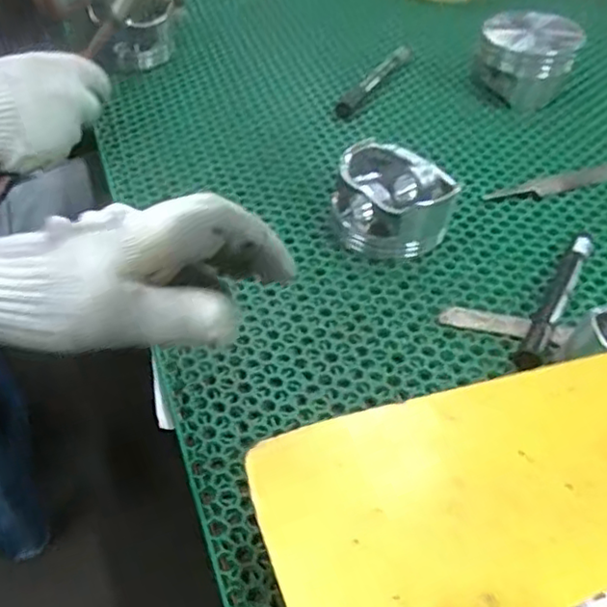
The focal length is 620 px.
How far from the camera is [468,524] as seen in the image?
0.930 feet

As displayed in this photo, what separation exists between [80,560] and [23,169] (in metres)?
0.741

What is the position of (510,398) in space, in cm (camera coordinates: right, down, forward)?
(10.1, 5.3, 34.3)

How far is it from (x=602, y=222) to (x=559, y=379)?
0.806 feet

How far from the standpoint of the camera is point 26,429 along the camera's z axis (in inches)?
39.24

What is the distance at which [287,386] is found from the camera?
407 millimetres

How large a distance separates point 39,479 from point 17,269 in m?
0.890

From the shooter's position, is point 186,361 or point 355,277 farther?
point 355,277

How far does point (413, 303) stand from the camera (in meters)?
0.475

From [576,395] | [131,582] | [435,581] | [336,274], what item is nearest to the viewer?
[435,581]

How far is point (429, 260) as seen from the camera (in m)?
0.507

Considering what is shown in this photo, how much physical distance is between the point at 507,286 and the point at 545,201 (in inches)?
4.23

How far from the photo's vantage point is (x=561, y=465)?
314 millimetres

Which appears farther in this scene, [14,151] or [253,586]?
[14,151]

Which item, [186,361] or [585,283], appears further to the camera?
[585,283]

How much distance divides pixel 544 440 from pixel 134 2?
22.60 inches

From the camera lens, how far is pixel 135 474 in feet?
3.450

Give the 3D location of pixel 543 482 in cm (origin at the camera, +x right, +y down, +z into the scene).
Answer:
(10.8, 8.6, 30.6)

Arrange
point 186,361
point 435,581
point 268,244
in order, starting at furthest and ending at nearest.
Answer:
point 186,361
point 268,244
point 435,581

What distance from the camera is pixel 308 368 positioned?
0.422 meters

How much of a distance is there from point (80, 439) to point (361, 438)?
2.830 feet

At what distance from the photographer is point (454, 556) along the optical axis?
0.890 feet

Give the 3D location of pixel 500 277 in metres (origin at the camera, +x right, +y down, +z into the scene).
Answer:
(0.136, -0.011, 0.506)
